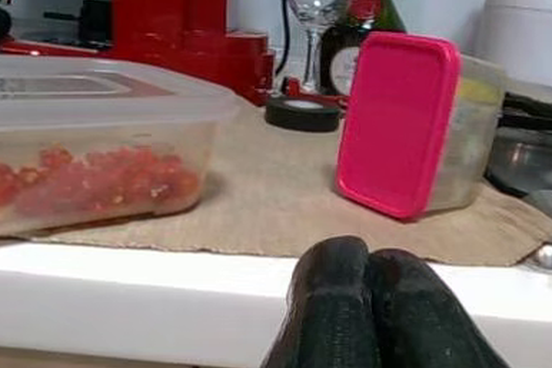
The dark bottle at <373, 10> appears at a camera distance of 62.2 centimeters.
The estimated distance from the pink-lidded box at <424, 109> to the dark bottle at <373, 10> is 37.1 centimeters.
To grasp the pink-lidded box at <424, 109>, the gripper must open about 8.7 centimeters.
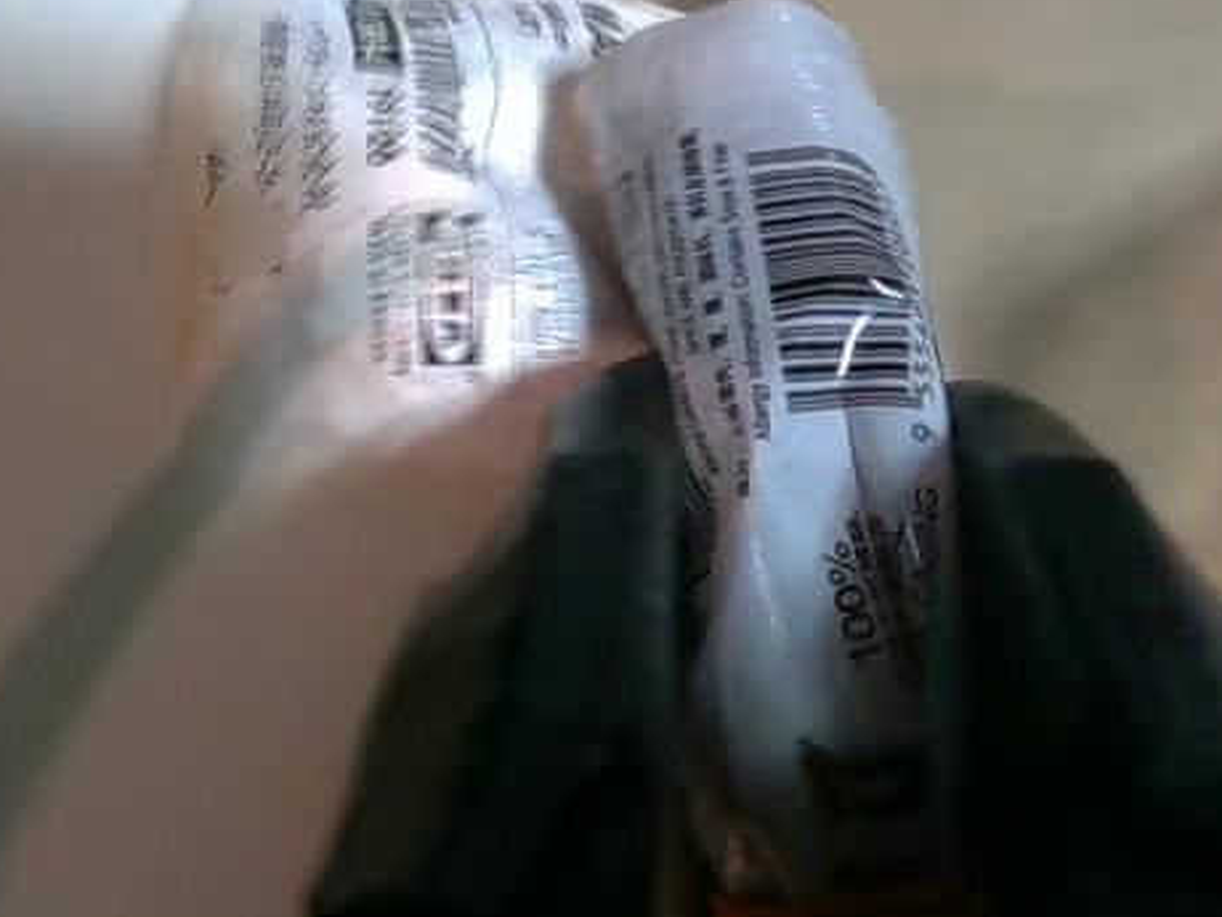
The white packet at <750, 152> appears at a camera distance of 9.4 centimeters.
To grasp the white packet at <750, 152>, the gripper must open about 1.9 centimeters.
